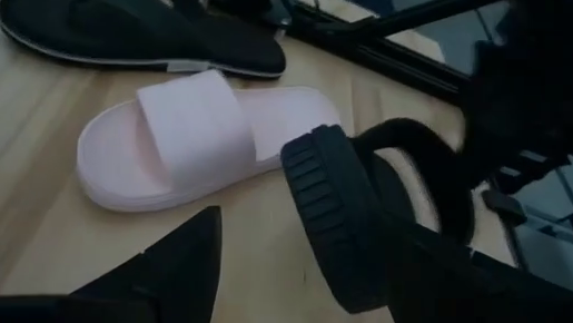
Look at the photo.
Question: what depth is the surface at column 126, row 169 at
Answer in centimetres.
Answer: 26 cm.

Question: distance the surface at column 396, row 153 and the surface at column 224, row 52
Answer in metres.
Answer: About 0.24 m.

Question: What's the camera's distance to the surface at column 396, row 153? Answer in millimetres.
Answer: Its depth is about 226 mm.

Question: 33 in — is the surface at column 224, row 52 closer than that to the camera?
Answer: Yes

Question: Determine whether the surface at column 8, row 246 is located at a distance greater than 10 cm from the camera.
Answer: Yes

